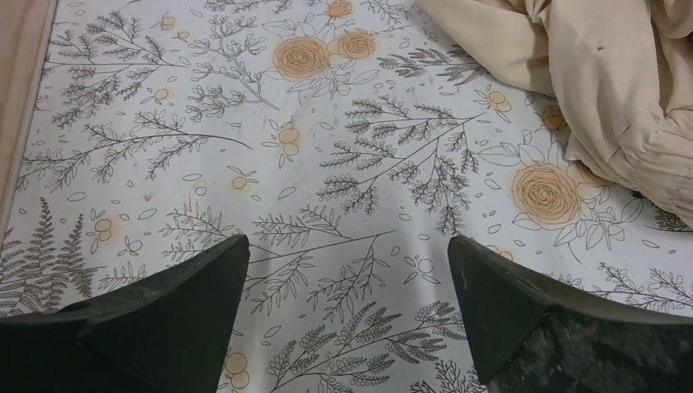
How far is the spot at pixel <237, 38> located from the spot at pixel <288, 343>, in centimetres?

21.1 cm.

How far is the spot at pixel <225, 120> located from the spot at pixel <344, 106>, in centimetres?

7.7 cm.

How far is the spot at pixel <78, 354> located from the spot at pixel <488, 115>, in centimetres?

23.1 cm.

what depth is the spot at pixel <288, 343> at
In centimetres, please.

17.3 cm.

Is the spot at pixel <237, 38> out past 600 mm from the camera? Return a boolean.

False

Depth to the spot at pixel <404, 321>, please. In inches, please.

7.0 in.

